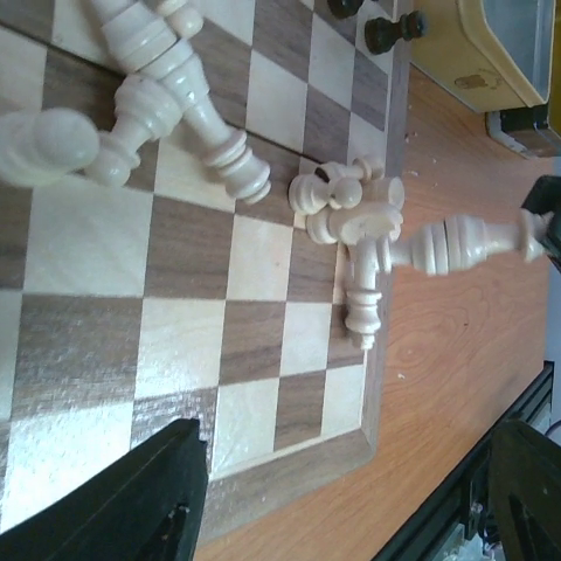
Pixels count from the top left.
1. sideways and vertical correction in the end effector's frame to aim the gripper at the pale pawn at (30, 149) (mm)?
left 64 mm, up 58 mm
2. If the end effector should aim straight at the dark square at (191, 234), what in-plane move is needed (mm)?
left 49 mm, up 25 mm
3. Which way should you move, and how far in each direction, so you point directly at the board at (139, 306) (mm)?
left 60 mm, up 11 mm
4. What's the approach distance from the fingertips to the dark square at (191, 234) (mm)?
approx. 63 mm
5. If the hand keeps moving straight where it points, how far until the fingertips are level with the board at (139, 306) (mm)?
approx. 43 mm
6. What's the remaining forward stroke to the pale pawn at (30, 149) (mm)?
approx. 20 mm
